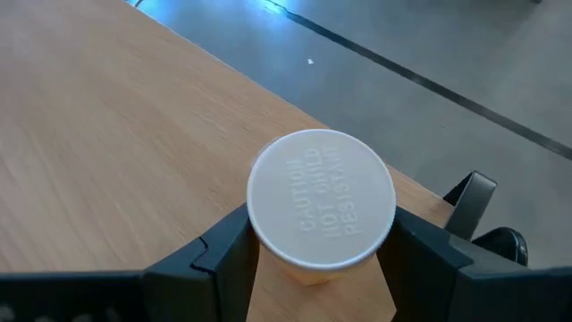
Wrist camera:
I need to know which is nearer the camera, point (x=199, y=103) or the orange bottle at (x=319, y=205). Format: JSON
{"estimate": "orange bottle at (x=319, y=205)"}
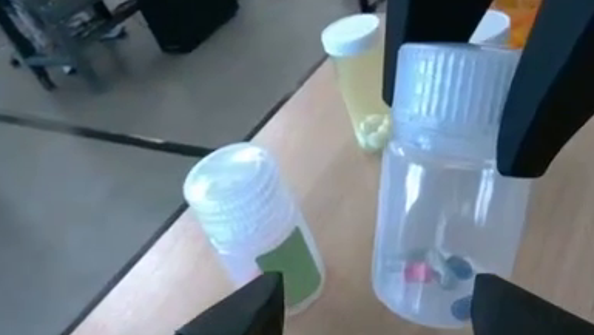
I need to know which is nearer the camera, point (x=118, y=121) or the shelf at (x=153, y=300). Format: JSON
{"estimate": "shelf at (x=153, y=300)"}
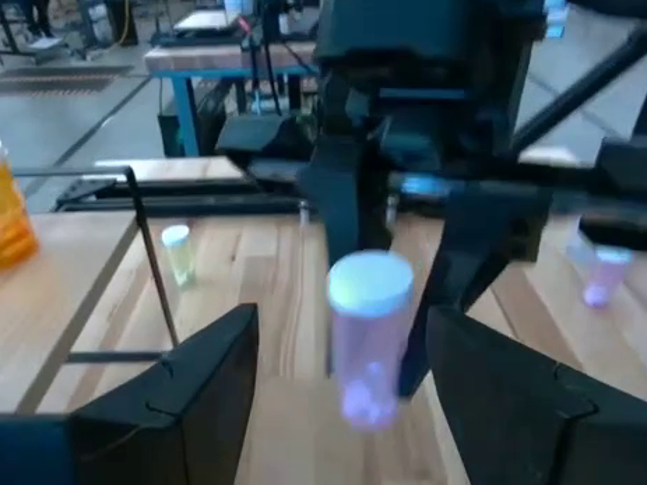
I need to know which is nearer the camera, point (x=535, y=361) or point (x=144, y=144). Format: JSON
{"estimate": "point (x=535, y=361)"}
